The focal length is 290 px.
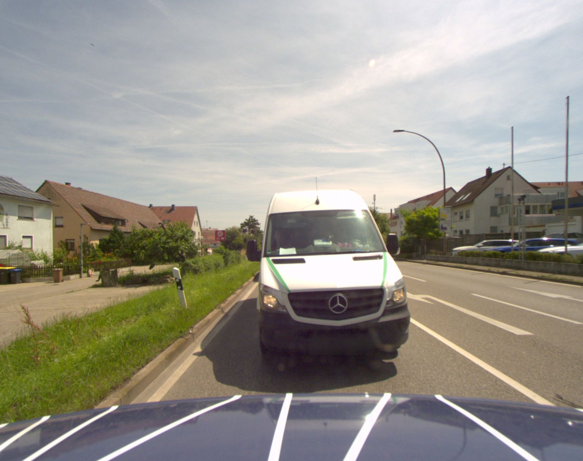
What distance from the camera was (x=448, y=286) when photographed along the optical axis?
10.5 meters

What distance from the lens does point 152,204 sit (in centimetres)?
7323

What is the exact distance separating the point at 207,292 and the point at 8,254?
21.1m

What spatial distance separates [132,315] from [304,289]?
21.4ft

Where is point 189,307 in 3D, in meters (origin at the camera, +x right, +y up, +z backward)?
(-2.42, -1.83, -6.78)

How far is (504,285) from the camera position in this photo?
34.2 feet

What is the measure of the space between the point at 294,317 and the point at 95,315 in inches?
358

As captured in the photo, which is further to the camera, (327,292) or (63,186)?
(63,186)

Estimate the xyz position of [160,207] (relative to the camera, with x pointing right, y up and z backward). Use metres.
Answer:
(-32.79, 5.53, -72.97)

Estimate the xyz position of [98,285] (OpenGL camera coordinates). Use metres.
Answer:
(-12.40, -3.54, -18.45)

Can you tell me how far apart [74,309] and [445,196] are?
66992 mm

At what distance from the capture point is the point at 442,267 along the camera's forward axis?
58.4ft

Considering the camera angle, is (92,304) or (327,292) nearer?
(327,292)

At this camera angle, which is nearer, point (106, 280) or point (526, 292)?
point (526, 292)

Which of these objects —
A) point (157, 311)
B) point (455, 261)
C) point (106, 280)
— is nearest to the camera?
point (157, 311)

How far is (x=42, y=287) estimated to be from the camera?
18.1 meters

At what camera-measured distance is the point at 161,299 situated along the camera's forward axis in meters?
8.41

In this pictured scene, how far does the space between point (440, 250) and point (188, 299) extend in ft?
78.9

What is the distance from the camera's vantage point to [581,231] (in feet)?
73.7

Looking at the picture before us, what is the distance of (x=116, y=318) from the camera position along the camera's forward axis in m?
7.63

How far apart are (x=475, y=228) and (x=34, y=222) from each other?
5216cm

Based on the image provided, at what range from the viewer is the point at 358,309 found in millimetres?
3186

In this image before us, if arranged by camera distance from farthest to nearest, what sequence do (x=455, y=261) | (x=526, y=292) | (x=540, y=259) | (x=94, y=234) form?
(x=94, y=234) → (x=455, y=261) → (x=540, y=259) → (x=526, y=292)
